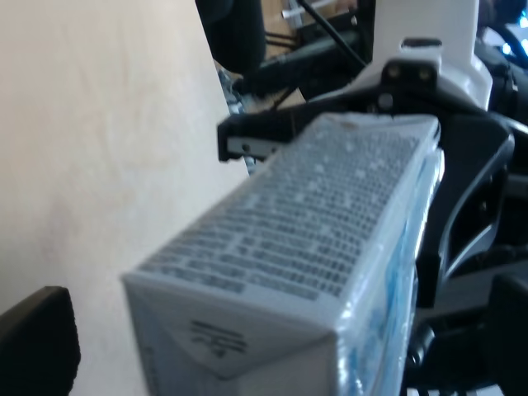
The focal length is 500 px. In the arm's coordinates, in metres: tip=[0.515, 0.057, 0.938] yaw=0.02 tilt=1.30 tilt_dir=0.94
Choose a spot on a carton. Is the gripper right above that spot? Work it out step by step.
Carton: pixel (313, 239)
Going straight down, the gripper lands: left of the image
Error right in the image ~ -0.031 m (measured in the arm's xy plane; from this camera angle, the point appears right of the landing spot)
Error up in the image ~ 0.005 m
Image right, in the arm's axes = (cos(yaw), sin(yaw)) = (cos(0.02), sin(0.02)) = (1.000, 0.020)
Image up, in the arm's axes = (-sin(yaw), cos(yaw)) = (-0.020, 1.000)
Move = error right * image right + error up * image up = -0.031 * (1.000, 0.020) + 0.005 * (-0.020, 1.000) = (-0.031, 0.004) m
New position = tip + move = (0.515, 0.057) + (-0.031, 0.004) = (0.484, 0.061) m
Length of the move = sqrt((-0.031)**2 + 0.004**2) = 0.031 m
Lined up (within 0.02 m)? 0.031 >= 0.02, so no
